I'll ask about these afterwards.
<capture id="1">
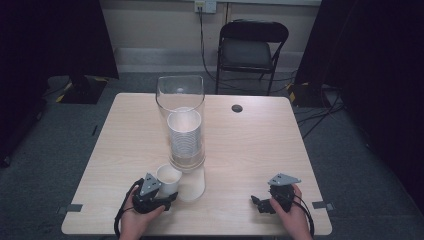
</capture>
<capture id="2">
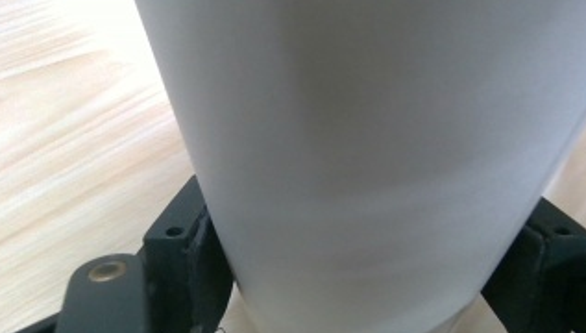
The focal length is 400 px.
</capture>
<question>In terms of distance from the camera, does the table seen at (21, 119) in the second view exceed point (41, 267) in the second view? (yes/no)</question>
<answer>yes</answer>
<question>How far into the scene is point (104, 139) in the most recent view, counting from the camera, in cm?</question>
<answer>Somewhere near 15.6 cm.</answer>
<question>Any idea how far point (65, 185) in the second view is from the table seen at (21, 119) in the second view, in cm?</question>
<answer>It comes to 4.0 cm.</answer>
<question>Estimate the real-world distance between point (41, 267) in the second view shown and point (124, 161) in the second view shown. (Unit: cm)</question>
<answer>That's roughly 4.3 cm.</answer>
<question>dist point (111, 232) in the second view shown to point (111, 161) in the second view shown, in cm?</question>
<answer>Approximately 2.9 cm.</answer>
